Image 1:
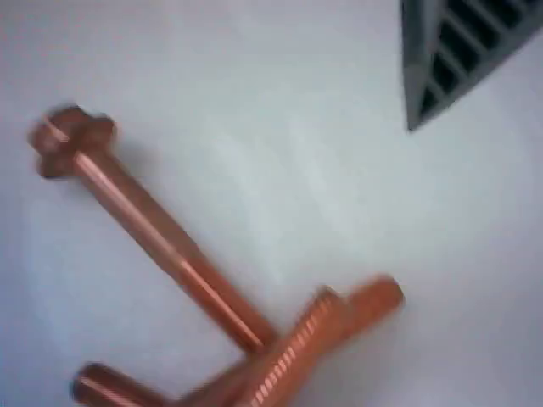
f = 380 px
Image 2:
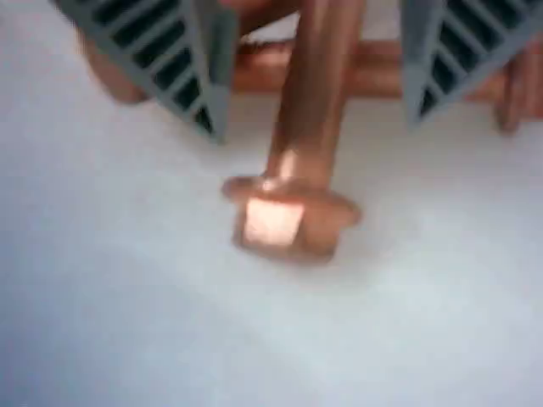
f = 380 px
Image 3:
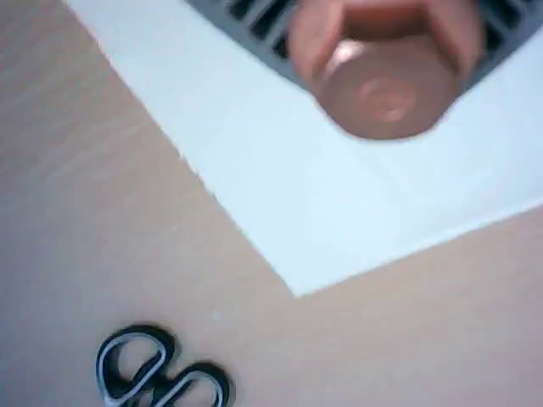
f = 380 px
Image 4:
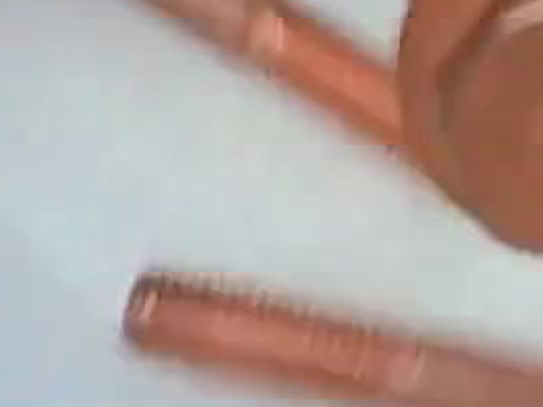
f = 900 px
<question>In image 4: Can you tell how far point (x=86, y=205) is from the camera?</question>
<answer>About 0.235 m.</answer>
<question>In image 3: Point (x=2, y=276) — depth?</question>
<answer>Maybe 0.260 m.</answer>
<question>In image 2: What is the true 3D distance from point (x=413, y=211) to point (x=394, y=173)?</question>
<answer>It's about 0.018 m.</answer>
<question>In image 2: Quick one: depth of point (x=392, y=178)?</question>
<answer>It's 0.145 m away.</answer>
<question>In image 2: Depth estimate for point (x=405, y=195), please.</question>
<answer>It's 0.147 m away.</answer>
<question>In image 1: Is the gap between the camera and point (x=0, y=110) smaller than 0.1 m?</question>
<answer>no</answer>
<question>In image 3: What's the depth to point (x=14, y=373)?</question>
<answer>0.259 m, roughly.</answer>
